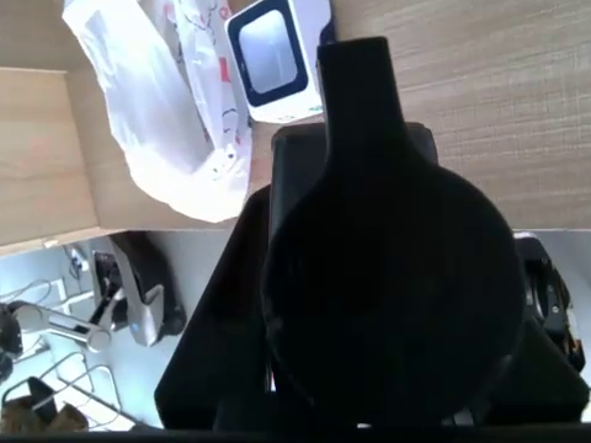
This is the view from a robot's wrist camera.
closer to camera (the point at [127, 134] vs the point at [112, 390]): The point at [127, 134].
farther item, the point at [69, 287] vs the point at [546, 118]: The point at [69, 287].
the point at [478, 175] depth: 34.9 cm.
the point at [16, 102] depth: 75.8 cm.
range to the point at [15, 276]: 337.9 cm.
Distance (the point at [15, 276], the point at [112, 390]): 136.2 cm.
